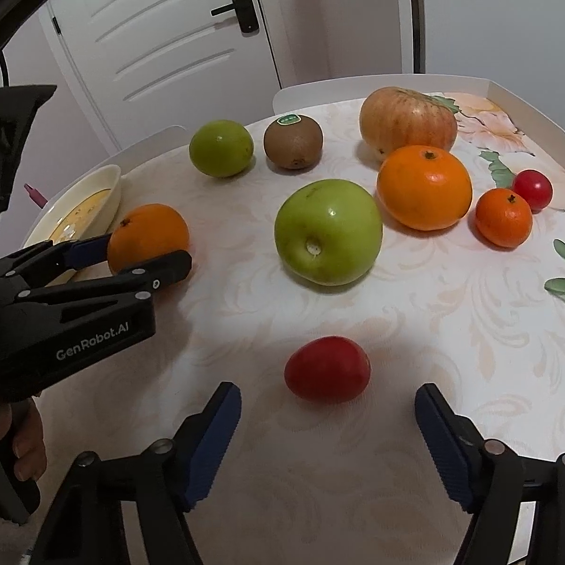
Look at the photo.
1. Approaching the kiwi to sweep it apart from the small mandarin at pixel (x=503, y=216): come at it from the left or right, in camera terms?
right
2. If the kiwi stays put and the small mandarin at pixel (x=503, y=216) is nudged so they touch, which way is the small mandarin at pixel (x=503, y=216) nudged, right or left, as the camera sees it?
left
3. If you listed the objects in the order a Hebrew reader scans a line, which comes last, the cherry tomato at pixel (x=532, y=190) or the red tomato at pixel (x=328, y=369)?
the red tomato
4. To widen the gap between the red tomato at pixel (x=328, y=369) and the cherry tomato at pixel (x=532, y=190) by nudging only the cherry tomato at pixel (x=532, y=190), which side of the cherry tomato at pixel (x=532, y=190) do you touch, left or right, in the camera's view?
left
